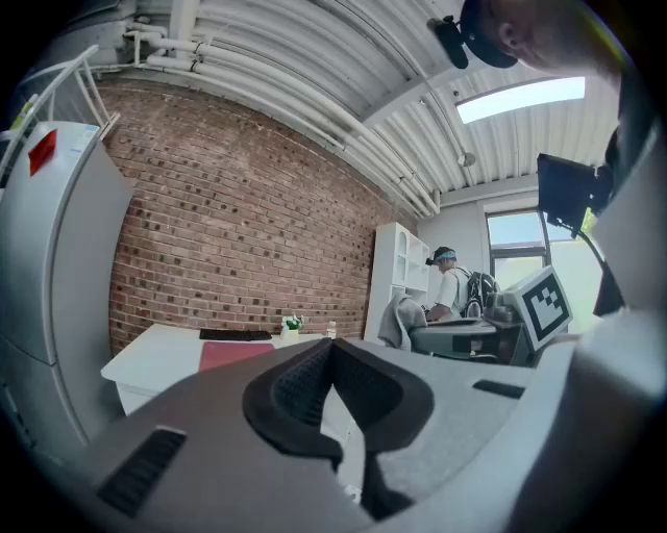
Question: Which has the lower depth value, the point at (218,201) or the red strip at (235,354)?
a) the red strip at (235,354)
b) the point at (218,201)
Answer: a) the red strip at (235,354)

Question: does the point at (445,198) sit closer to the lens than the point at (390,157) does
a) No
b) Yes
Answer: a) No

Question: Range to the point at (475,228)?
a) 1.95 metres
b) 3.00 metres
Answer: a) 1.95 metres

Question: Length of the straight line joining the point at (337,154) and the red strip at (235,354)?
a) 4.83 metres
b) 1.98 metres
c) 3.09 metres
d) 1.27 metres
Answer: b) 1.98 metres

